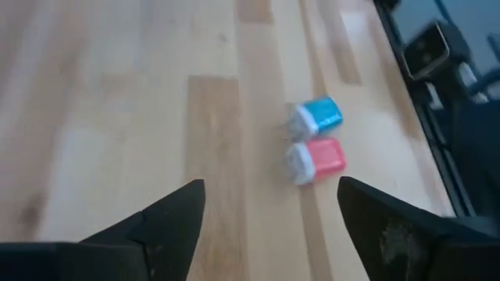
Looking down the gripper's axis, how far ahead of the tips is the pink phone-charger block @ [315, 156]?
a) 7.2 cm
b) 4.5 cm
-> a
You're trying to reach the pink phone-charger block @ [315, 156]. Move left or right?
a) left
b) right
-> b
